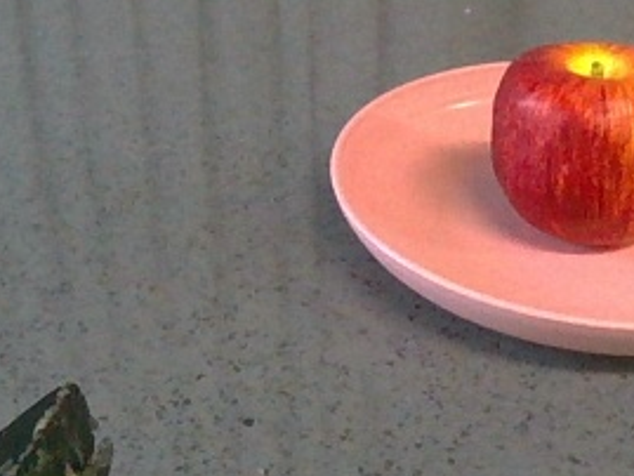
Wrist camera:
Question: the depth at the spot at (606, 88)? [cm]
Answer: roughly 29.3 centimeters

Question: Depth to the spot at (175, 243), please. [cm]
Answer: roughly 34.8 centimeters

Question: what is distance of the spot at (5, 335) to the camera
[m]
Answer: roughly 0.305 meters

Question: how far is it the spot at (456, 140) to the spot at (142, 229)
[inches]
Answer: roughly 5.3 inches

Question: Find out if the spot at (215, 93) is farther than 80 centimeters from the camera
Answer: no

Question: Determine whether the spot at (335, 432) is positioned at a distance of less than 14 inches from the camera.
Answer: yes

